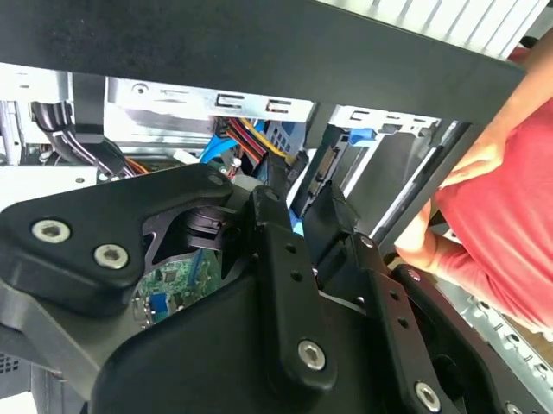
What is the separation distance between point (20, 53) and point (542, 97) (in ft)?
2.071

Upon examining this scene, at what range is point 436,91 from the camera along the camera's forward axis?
17.3cm

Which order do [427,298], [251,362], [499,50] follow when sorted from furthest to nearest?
[499,50] > [427,298] > [251,362]

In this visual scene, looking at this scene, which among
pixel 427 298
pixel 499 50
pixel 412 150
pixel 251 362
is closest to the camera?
pixel 251 362

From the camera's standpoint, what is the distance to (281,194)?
0.126 metres

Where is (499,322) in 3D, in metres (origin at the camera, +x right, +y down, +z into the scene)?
(1.437, 0.755, 2.165)

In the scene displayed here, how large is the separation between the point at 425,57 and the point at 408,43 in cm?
1.5

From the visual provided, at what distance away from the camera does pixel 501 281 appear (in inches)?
27.57

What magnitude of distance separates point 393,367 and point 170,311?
450 millimetres

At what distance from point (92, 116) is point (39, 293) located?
0.233ft

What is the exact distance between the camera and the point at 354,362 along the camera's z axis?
3.02 inches

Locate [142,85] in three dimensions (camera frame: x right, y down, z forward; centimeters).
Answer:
(-4.5, -4.0, 11.4)

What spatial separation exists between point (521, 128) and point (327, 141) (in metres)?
0.616

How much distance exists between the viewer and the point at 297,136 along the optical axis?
21.8 centimetres

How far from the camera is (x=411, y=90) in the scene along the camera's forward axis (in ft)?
0.542

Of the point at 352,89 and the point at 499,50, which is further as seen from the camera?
the point at 499,50

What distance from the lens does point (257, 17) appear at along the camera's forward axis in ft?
0.367

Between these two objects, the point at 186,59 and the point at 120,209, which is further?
the point at 186,59

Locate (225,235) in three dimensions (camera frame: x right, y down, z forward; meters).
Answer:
(-0.017, 0.010, 0.114)

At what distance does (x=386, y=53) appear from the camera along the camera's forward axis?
0.143 meters

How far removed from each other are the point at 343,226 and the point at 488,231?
0.698m

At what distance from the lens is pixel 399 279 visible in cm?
11.9

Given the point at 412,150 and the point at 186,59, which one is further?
the point at 412,150
